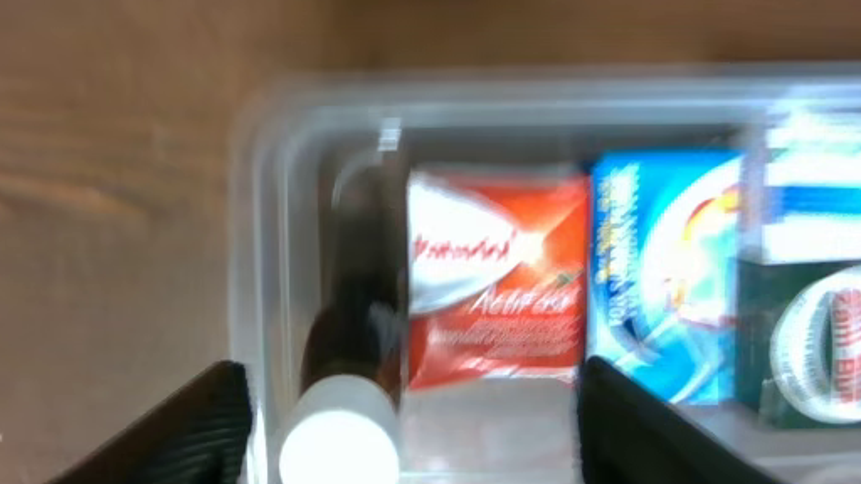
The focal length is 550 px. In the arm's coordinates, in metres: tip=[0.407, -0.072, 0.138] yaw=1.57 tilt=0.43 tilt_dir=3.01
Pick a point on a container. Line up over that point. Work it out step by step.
Container: at (505, 118)
Spot straight below the gripper: (377, 257)
Offset right in the picture ≈ 0.056 m
Offset up in the picture ≈ 0.063 m
Picture right, in the arm's axes = (cos(yaw), sin(yaw)) = (cos(1.57), sin(1.57)) = (0.001, 1.000)
Picture up, in the arm's axes = (-sin(yaw), cos(yaw)) = (-1.000, 0.001)
Move = offset right × picture right + offset up × picture up = 0.056 × (0.001, 1.000) + 0.063 × (-1.000, 0.001) = (-0.063, 0.056) m
New position = tip + move = (0.407, -0.072) + (-0.063, 0.056) = (0.344, -0.016) m
Distance to move = √((-0.063)² + 0.056²) = 0.084 m
Lined up already (within 0.02 m)? 0.084 ≥ 0.02, so no
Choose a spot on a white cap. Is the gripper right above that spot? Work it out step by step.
White cap: at (340, 444)
Spot straight below the gripper: (377, 257)
Offset right in the picture ≈ -0.011 m
Offset up in the picture ≈ -0.027 m
Picture right, in the arm's axes = (cos(yaw), sin(yaw)) = (cos(1.57), sin(1.57)) = (0.001, 1.000)
Picture up, in the arm's axes = (-sin(yaw), cos(yaw)) = (-1.000, 0.001)
Move = offset right × picture right + offset up × picture up = -0.011 × (0.001, 1.000) + (-0.027) × (-1.000, 0.001) = (0.027, -0.011) m
New position = tip + move = (0.407, -0.072) + (0.027, -0.011) = (0.434, -0.083) m
Distance to move = √(0.027² + (-0.011)²) = 0.029 m
Lined up (within 0.02 m)? 0.029 ≥ 0.02, so no
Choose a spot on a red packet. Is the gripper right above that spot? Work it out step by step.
Red packet: at (498, 232)
Spot straight below the gripper: (377, 257)
Offset right in the picture ≈ 0.044 m
Offset up in the picture ≈ 0.016 m
Picture right, in the arm's axes = (cos(yaw), sin(yaw)) = (cos(1.57), sin(1.57)) = (0.001, 1.000)
Picture up, in the arm's axes = (-sin(yaw), cos(yaw)) = (-1.000, 0.001)
Move = offset right × picture right + offset up × picture up = 0.044 × (0.001, 1.000) + 0.016 × (-1.000, 0.001) = (-0.016, 0.044) m
New position = tip + move = (0.407, -0.072) + (-0.016, 0.044) = (0.391, -0.028) m
Distance to move = √((-0.016)² + 0.044²) = 0.047 m
Lined up (within 0.02 m)? 0.047 ≥ 0.02, so no
